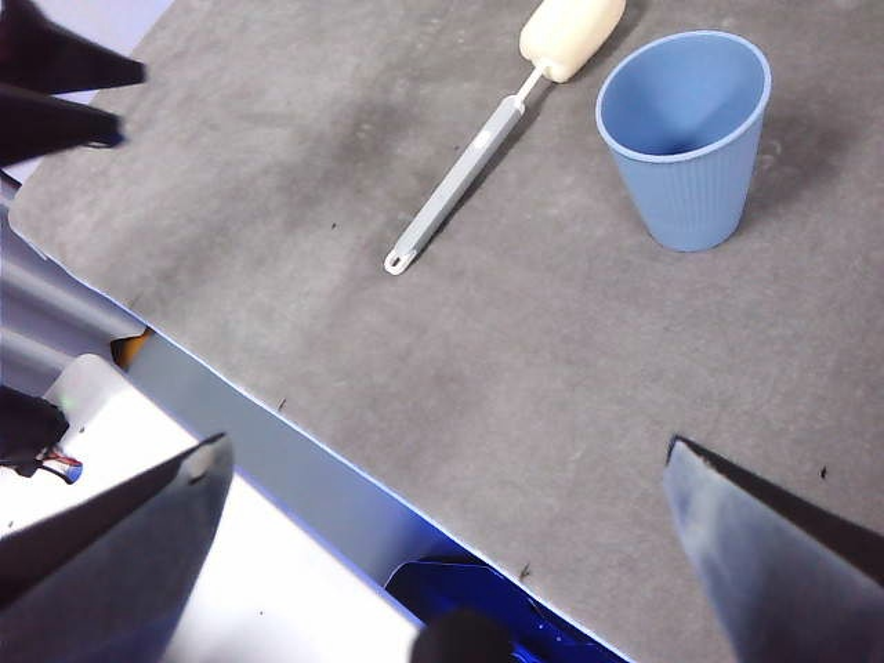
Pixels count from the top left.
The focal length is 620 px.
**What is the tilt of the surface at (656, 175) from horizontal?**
84 deg

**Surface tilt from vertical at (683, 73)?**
9 deg

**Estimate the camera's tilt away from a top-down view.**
34 deg

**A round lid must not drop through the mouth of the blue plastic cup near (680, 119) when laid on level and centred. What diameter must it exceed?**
2.9 inches

